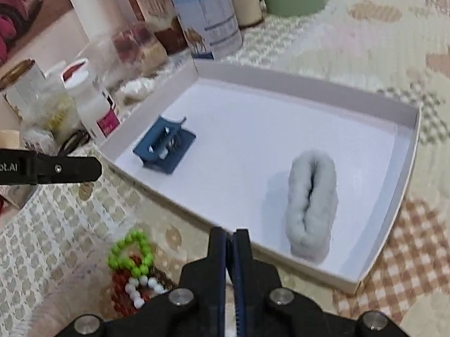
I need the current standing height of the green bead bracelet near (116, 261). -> 2.0 cm
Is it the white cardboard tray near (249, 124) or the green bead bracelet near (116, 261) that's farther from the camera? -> The white cardboard tray
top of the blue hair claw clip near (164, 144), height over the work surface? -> 2.9 cm
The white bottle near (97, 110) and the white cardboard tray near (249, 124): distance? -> 21.1 cm
